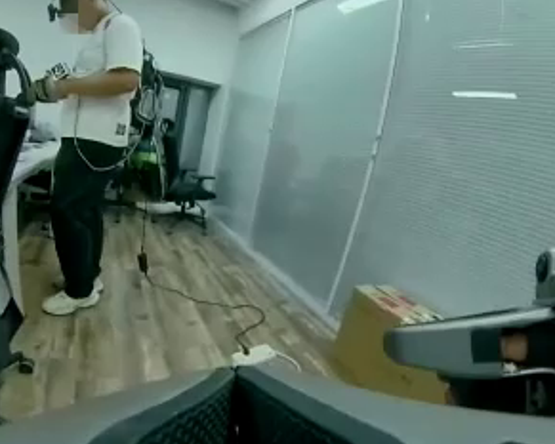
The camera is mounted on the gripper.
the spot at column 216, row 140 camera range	140.8 in.
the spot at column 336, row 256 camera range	73.5 in.
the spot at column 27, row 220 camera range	83.1 in.
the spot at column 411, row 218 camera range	57.6 in.
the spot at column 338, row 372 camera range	54.8 in.
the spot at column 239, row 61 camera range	127.4 in.
